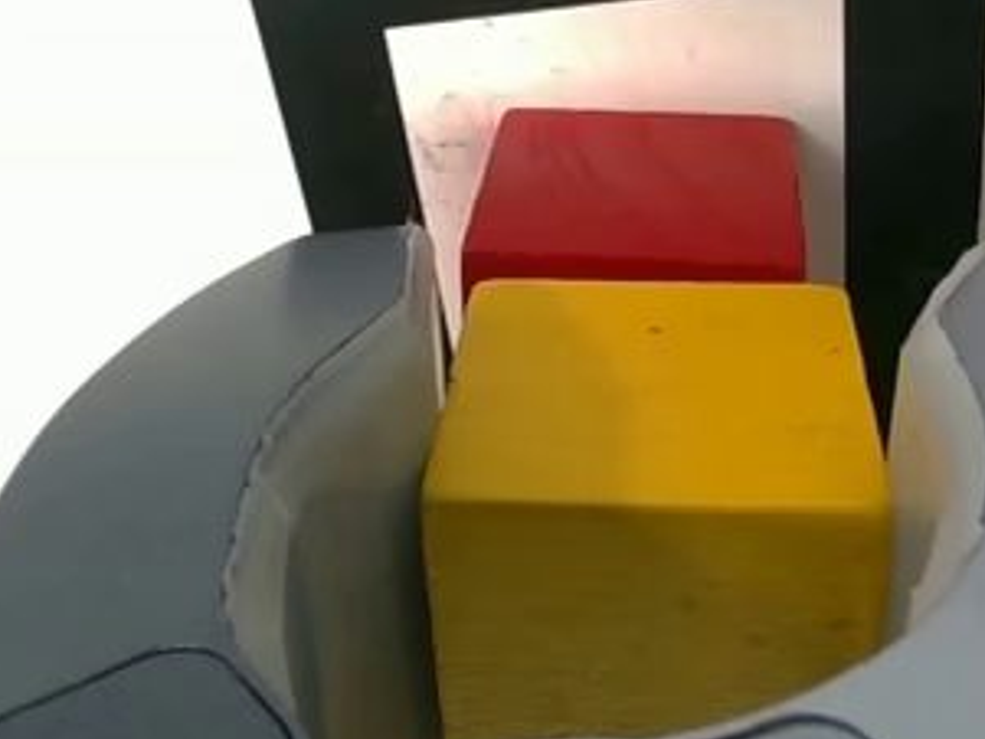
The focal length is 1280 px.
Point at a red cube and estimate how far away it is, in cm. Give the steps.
Position in the image: (636, 194)
Edges: (474, 206), (801, 186)
Size in pixels = sqrt((801 - 474)^2 + (206 - 186)^2) = 328 px
Actual size ≈ 4.1 cm
Depth = focal length * actual size / size in pixels = 1280 * 4.1 / 328 = 16.0 cm
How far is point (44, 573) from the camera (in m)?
0.082
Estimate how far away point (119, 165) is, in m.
0.198
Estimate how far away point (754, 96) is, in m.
0.175
